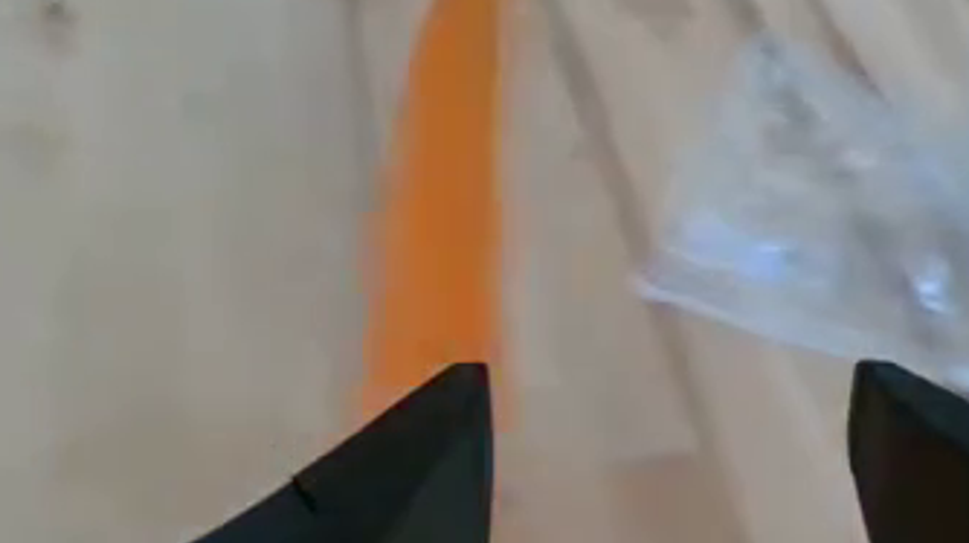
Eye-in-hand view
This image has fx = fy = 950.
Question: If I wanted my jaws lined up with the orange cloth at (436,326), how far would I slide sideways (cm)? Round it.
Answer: Around 7 cm to the left.

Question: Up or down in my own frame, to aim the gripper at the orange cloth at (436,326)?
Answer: It's down in the gripper's frame.

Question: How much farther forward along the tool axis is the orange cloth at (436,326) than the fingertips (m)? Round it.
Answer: The orange cloth at (436,326) is 0.23 m ahead.

